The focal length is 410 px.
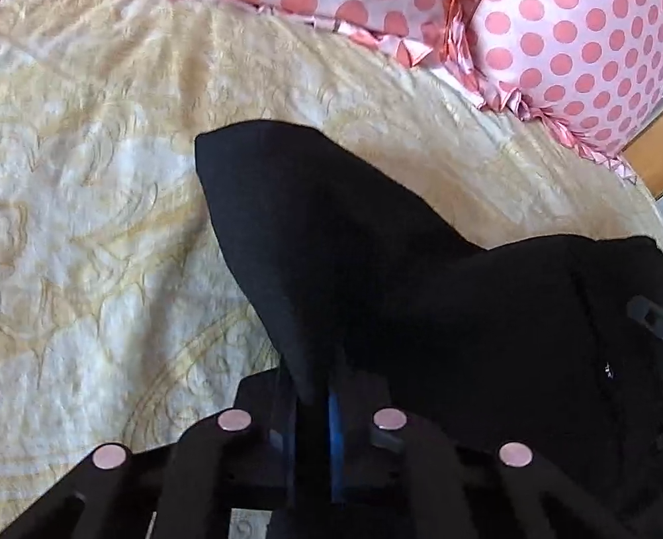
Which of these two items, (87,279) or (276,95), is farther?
(276,95)

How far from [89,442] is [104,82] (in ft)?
0.561

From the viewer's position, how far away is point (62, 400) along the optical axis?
105 millimetres

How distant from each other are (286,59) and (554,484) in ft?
0.914

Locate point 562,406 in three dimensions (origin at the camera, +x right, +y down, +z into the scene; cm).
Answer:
(13.3, 8.1, 19.8)

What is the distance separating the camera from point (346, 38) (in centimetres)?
30.0

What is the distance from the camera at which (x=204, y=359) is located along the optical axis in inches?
5.26

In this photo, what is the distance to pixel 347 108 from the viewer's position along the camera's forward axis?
25.8cm

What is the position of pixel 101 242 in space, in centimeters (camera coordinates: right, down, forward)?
(-8.6, -0.9, 13.5)

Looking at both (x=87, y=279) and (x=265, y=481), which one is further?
(x=87, y=279)

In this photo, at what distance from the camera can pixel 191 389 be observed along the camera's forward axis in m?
0.126

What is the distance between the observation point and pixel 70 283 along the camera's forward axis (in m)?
0.123

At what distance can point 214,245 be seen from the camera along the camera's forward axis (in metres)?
0.157

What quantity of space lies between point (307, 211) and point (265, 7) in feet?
0.736

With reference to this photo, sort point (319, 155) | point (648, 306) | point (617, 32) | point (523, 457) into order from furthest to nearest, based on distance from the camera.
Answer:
point (617, 32) → point (648, 306) → point (319, 155) → point (523, 457)

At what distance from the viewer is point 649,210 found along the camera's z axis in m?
0.563

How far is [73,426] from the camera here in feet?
0.339

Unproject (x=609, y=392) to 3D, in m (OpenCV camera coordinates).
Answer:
(0.177, 0.082, 0.207)

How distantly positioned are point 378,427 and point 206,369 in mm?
76

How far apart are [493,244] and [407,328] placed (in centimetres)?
14.7

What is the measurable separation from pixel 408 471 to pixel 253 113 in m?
0.204

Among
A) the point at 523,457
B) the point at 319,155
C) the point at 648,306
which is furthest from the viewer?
the point at 648,306

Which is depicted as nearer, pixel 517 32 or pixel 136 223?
pixel 136 223
